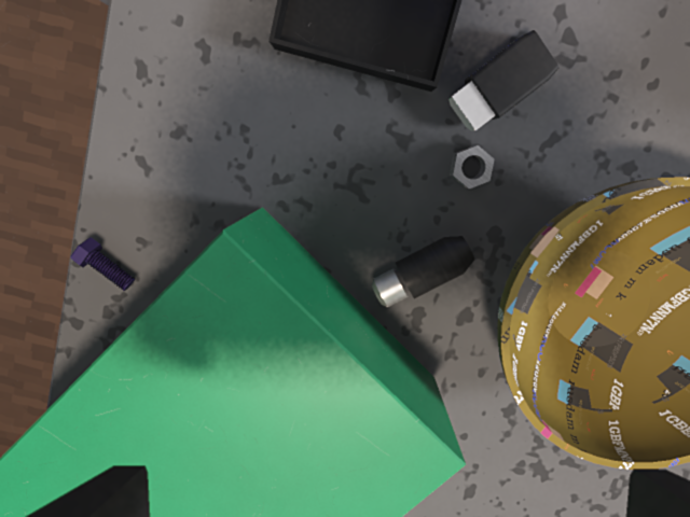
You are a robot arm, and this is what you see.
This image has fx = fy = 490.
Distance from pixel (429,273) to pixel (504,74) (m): 0.09 m
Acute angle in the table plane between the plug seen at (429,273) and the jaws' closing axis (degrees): 29 degrees
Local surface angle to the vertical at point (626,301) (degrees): 90 degrees
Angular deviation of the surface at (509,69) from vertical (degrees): 90 degrees
